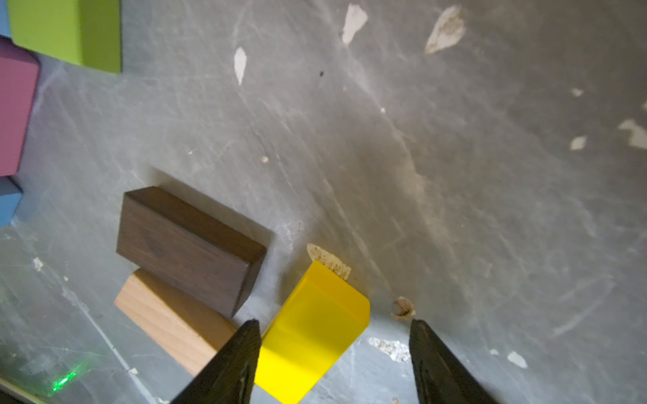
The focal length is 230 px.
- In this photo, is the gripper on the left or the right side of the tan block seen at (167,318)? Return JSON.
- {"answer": "right"}
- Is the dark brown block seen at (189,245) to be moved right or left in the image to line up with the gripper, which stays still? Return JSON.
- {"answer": "right"}
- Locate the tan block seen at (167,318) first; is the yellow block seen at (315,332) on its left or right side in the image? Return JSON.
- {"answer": "right"}
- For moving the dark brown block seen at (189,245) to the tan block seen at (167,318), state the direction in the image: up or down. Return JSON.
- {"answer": "down"}
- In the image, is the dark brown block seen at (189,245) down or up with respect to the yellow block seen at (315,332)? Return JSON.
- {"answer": "up"}
